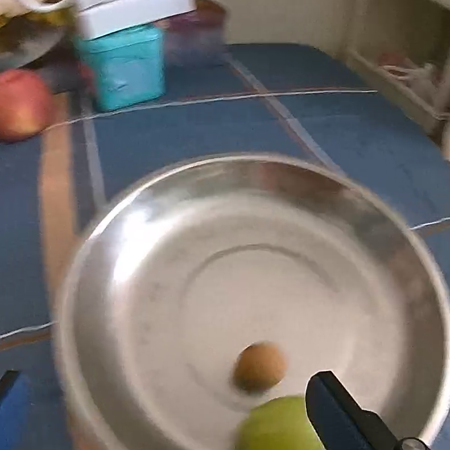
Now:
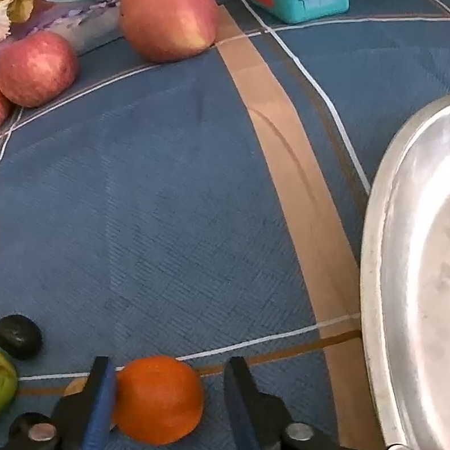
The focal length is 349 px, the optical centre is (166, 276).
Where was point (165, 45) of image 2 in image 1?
[4, 131]
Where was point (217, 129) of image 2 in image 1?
[20, 197]
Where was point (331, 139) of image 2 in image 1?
[89, 202]
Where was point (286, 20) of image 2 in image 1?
[101, 109]
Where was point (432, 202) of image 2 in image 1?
[151, 241]
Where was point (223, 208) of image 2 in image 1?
[11, 250]
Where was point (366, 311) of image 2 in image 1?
[59, 303]
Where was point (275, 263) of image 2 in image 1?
[34, 284]
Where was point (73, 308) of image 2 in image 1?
out of view
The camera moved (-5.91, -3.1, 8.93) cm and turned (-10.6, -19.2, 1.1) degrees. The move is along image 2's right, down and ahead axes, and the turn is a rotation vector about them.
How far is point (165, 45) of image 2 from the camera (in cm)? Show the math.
In image 1: (4, 131)
Lens distortion: too large to triangulate
Estimated depth ≈ 21.2 cm
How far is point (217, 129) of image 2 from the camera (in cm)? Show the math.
In image 1: (20, 197)
Lens distortion: too large to triangulate
Estimated depth ≈ 18.2 cm
